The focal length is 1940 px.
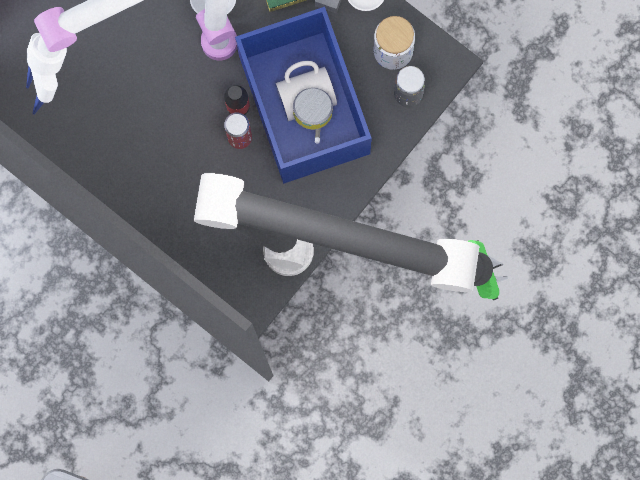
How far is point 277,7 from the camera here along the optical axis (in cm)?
425.3

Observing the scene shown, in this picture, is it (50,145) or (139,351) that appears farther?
(139,351)

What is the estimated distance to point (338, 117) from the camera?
13.876 feet

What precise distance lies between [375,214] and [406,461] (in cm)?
64.5

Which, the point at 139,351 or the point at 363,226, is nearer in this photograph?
the point at 363,226

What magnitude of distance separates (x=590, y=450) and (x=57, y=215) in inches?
59.28

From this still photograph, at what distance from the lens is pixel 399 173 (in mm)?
5069

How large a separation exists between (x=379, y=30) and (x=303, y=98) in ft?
0.712

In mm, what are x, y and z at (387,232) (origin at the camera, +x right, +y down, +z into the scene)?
(130, -14, 3738)

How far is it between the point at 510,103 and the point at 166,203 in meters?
1.249

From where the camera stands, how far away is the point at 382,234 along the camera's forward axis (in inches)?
146.76

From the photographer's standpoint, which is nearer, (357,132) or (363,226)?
(363,226)

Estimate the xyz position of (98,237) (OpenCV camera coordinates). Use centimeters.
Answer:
(-54.2, -0.6, 474.5)

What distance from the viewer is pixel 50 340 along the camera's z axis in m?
5.011

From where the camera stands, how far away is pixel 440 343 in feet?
16.400

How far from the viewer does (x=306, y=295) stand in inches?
197.71

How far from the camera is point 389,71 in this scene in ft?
13.934
